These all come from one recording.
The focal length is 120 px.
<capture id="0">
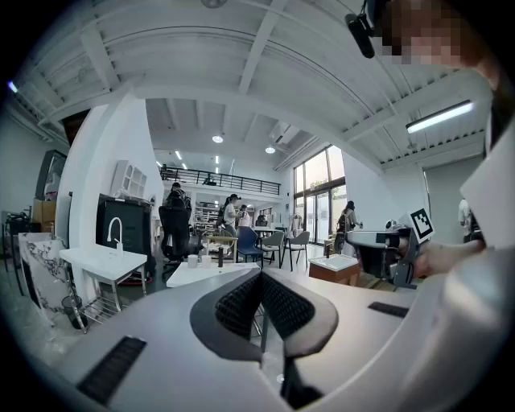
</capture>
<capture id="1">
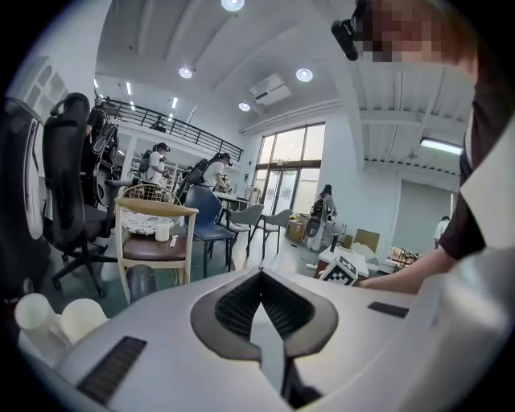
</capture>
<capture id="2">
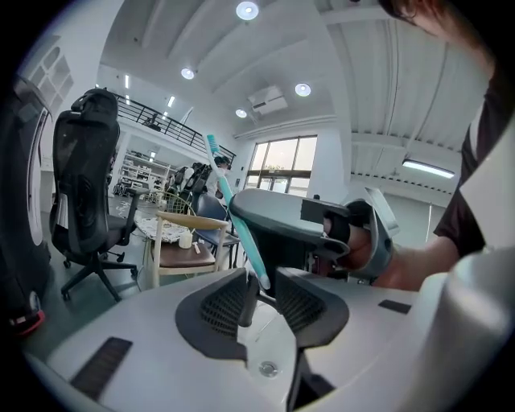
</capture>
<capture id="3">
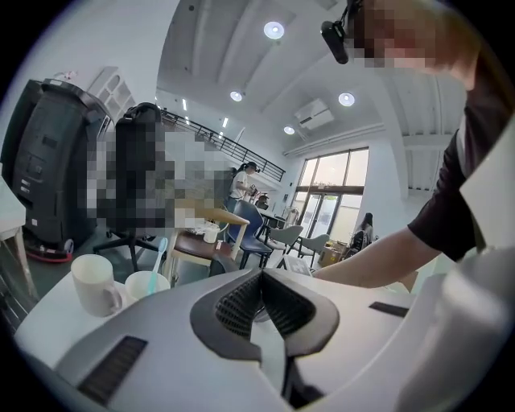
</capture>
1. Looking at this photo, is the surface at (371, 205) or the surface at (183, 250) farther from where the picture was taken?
The surface at (371, 205)
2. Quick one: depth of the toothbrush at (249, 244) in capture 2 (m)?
0.10 m
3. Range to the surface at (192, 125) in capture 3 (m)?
4.70 m
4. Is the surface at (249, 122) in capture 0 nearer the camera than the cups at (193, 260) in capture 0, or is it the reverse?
The cups at (193, 260) in capture 0
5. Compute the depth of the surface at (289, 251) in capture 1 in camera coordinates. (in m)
2.27 m
